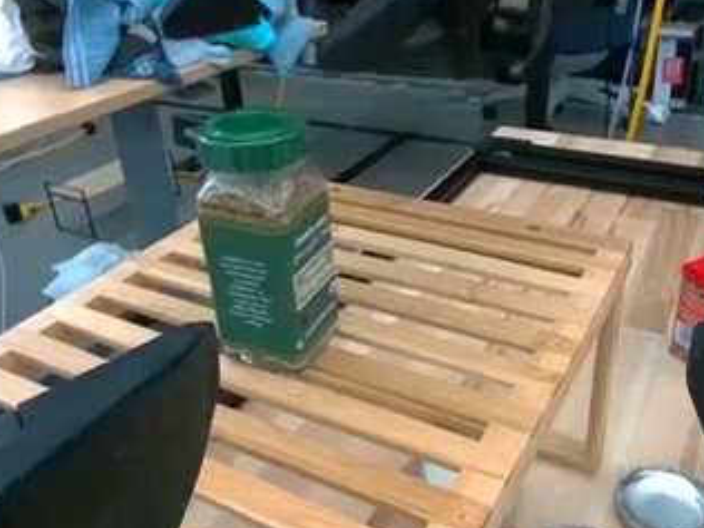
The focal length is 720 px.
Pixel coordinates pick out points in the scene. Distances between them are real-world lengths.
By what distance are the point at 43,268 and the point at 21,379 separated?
2020 millimetres

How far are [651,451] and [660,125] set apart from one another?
263.0cm

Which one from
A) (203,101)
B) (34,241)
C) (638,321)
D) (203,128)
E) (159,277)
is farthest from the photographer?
(203,101)

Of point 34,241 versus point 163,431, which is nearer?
point 163,431

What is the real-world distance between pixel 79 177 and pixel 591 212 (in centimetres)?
215.2

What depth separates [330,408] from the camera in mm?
300

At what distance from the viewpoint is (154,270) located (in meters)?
0.409

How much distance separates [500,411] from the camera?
29.4 cm

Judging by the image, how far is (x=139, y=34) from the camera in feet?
4.070

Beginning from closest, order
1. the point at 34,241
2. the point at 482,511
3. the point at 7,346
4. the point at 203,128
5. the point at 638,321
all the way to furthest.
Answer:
the point at 482,511 → the point at 203,128 → the point at 7,346 → the point at 638,321 → the point at 34,241

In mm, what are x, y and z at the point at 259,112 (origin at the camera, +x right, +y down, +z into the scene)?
(-38, -63, 301)

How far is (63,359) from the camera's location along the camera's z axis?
0.339 meters

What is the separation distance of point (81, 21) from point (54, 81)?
13.3 cm

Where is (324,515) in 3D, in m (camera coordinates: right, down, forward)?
(-0.010, 0.088, 0.255)

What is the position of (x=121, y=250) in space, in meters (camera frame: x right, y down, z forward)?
(-0.671, -0.041, 2.132)

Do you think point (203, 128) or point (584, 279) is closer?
point (203, 128)

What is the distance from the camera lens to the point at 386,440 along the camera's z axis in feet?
0.926

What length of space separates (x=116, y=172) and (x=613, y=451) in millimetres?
2300

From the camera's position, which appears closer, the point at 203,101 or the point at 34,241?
the point at 34,241

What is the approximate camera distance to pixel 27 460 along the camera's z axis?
0.066 meters

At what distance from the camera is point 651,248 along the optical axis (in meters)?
0.731

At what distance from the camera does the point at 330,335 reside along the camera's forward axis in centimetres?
33.7
